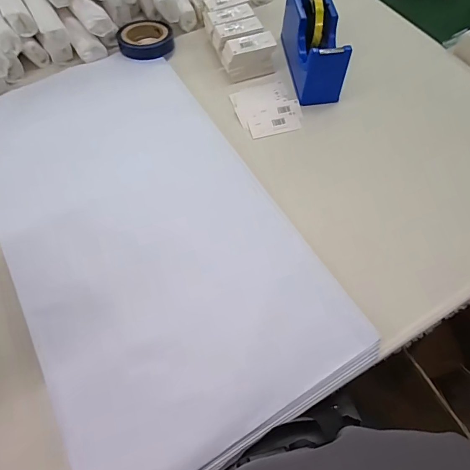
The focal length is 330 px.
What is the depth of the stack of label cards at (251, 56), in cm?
63.1
